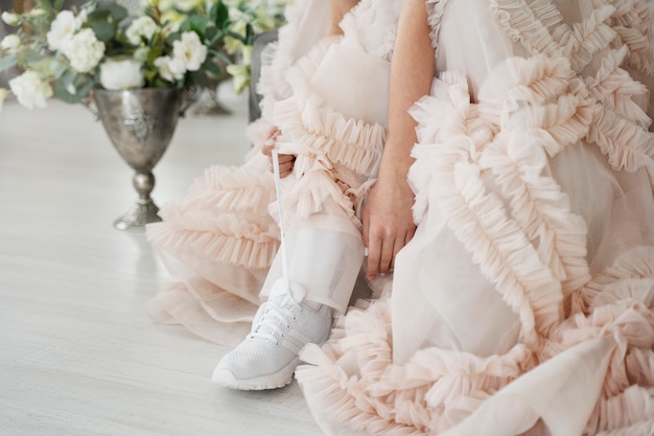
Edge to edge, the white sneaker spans 0.3 feet.
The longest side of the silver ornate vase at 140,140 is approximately 1.0 feet.
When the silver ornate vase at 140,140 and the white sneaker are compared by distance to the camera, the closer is the white sneaker.
